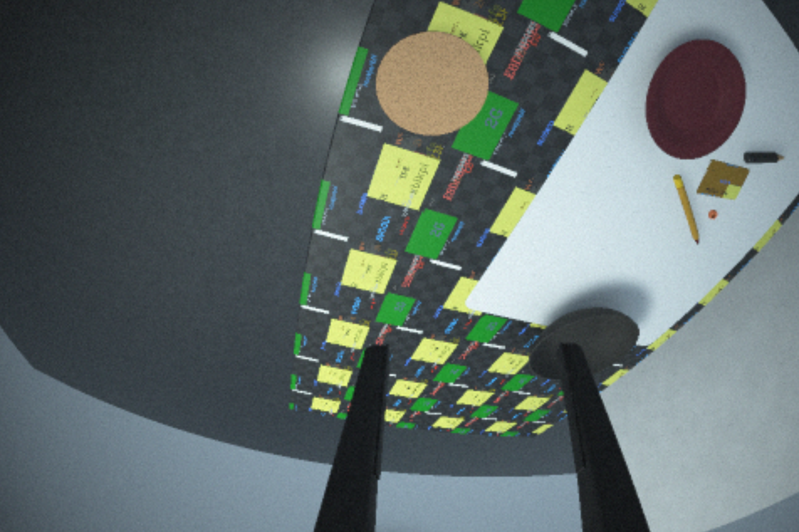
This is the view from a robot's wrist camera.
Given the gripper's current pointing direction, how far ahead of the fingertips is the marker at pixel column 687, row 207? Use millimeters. 283 mm
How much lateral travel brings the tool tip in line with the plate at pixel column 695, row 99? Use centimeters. right 26.7 cm
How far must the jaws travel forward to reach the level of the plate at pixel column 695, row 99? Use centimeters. 29.0 cm
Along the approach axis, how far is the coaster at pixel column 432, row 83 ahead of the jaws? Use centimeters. 27.6 cm
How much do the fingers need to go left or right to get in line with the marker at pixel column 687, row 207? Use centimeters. right 30.9 cm
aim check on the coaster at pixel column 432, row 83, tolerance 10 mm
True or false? false
